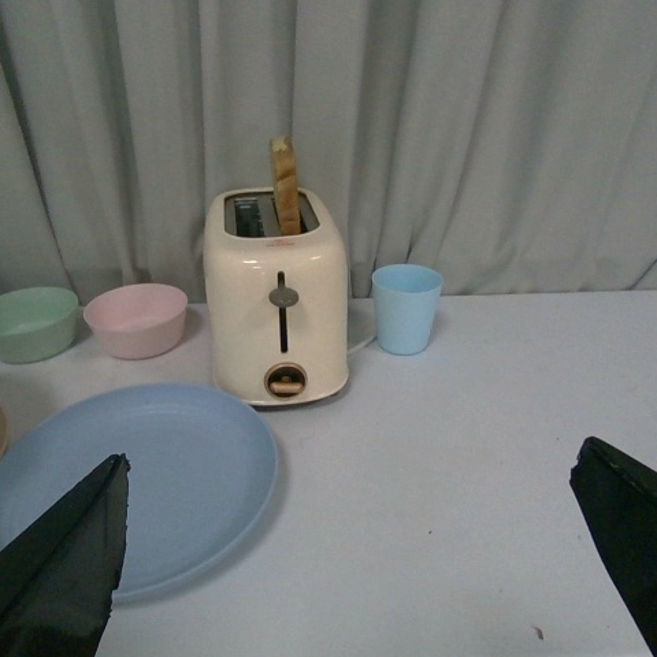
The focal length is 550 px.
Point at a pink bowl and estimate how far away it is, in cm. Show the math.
Pixel: (152, 334)
Opposite edges: (86, 320), (184, 320)
Size in pixels = 184 - 86 = 98 px
Real size ≈ 11.4 cm
Distance = focal length · real size / size in pixels = 550 · 11.4 / 98 = 64.0 cm
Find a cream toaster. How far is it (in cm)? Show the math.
Pixel: (277, 288)
Opposite edges: (207, 300), (347, 291)
Size in pixels = √((347 - 207)² + (300 - 291)²) = 140 px
Real size ≈ 12.6 cm
Distance = focal length · real size / size in pixels = 550 · 12.6 / 140 = 49.5 cm
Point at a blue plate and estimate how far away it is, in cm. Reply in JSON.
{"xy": [200, 451], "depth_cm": 48.2}
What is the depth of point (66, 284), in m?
0.696
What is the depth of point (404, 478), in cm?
45.5
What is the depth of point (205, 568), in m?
0.364
